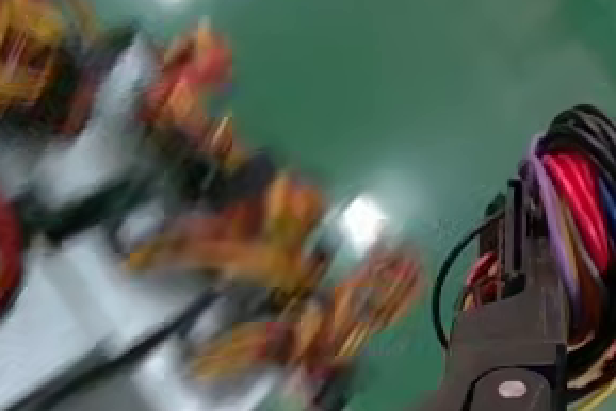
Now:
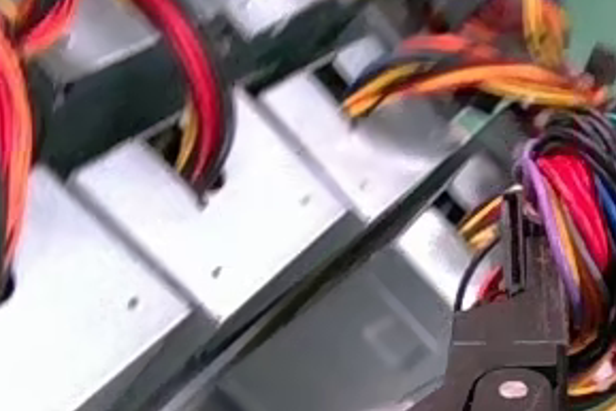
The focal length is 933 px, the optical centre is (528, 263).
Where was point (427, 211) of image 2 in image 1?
[170, 345]
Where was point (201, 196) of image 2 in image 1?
out of view
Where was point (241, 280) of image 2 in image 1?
[12, 386]
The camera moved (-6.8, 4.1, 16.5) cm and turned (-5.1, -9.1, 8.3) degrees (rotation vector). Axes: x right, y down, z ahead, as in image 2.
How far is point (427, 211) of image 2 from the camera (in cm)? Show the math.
In image 1: (170, 345)
Lens distortion: small
Without the rotation = (170, 345) rotated by (5.1, 9.1, -8.3) degrees = (341, 298)
Disparity in y = 298 - 211 = 87 px
Pixels from centre = 298 - 263 = 35 px
Depth = (focal length × move down - pixels from centre × move ahead) / disparity = (933 × 4.1 - 35 × 16.5) / 87 = (3825.3 - 577.5) / 87 = 3247.8 / 87 = 37.3 cm
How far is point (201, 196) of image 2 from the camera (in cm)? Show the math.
In image 1: out of view, so can't triangulate
Depth by eye ≈ 30.4 cm
